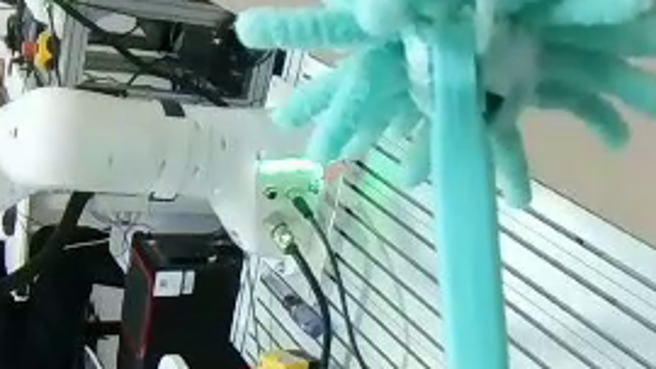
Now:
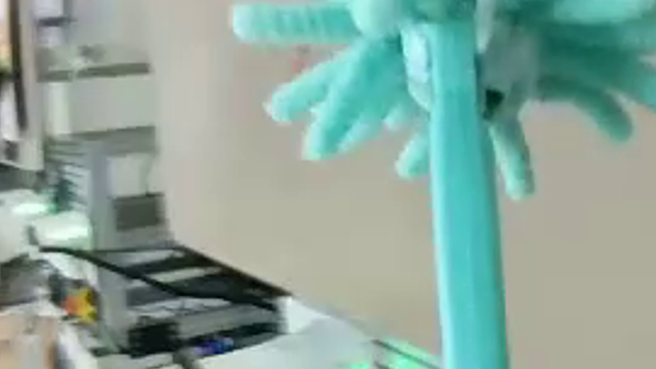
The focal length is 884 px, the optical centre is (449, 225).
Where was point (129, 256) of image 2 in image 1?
[98, 15]
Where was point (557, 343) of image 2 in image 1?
[574, 153]
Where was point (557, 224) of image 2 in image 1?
hidden
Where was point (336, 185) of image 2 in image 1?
out of view
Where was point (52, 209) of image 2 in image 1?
out of view
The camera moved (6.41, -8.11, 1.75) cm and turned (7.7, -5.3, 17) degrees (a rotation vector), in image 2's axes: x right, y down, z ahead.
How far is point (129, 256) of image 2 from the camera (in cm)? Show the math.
Same point in image 1: (98, 15)
Lens distortion: too large to triangulate
Depth ≈ 235.8 cm
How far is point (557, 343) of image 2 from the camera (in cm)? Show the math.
Same point in image 1: (574, 153)
Lens distortion: small
Corrected for the turn = (574, 153) rotated by (-7.7, 5.3, -17) degrees = (647, 224)
Disparity in y = 224 - 343 = -119 px
Pixels from centre = 224 - 225 = -1 px
Depth = (focal length · move down - pixels from centre · move ahead) / disparity = (884 · (-8.11) - (-1) · 1.75) / (-119) = (-7169.24 - (-1.75)) / (-119) = -7167.49 / (-119) = 60.2 cm
